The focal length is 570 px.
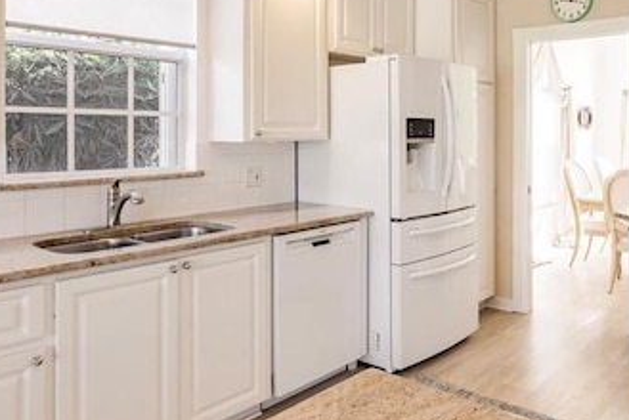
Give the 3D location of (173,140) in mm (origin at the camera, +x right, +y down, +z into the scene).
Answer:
(-729, -385, 3174)

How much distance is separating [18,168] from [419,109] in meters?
1.92

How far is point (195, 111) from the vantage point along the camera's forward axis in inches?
123

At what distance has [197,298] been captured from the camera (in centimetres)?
254

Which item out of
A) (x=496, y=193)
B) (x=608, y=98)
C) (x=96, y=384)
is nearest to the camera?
(x=96, y=384)

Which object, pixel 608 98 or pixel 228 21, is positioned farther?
pixel 608 98

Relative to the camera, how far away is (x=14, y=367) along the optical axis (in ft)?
6.87

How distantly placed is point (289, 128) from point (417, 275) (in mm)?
1088

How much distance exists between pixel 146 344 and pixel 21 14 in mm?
1464

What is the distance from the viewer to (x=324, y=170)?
346 cm

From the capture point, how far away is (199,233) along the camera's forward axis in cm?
289

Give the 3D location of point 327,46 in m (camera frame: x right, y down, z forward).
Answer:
(0.08, -0.96, 3.28)

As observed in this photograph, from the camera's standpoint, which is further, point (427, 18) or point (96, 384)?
point (427, 18)

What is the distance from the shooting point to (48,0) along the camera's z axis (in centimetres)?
261

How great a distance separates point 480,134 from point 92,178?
8.13 ft

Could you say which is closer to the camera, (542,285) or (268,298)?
(268,298)

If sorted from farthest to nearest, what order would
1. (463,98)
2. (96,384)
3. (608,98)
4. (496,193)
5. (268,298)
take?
(608,98)
(496,193)
(463,98)
(268,298)
(96,384)

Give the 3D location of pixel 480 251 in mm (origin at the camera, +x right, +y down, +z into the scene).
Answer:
(1196, 290, 4033)

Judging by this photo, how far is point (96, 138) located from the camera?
289 cm

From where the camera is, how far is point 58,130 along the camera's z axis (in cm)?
277

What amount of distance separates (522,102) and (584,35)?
0.64 metres

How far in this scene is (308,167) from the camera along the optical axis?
3552 millimetres

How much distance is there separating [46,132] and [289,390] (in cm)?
163
